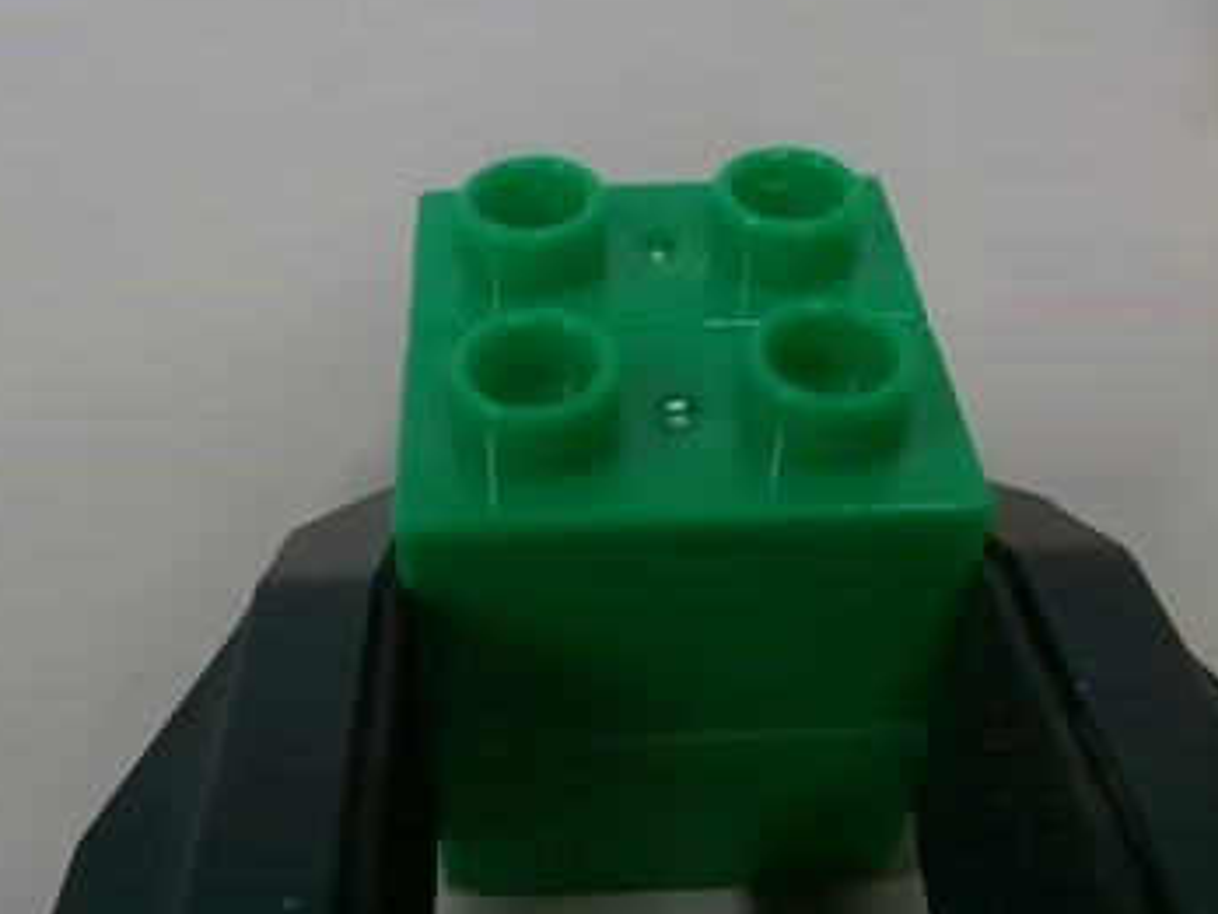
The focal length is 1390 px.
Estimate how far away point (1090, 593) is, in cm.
7.3
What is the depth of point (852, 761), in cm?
9.0
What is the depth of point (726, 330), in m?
0.087
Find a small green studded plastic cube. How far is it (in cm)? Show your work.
Pixel: (694, 492)
Edges: (397, 514), (985, 514)
Size in pixels = 985 - 397 = 588 px
Actual size ~ 3.2 cm
Depth = focal length * actual size / size in pixels = 1390 * 3.2 / 588 = 7.6 cm
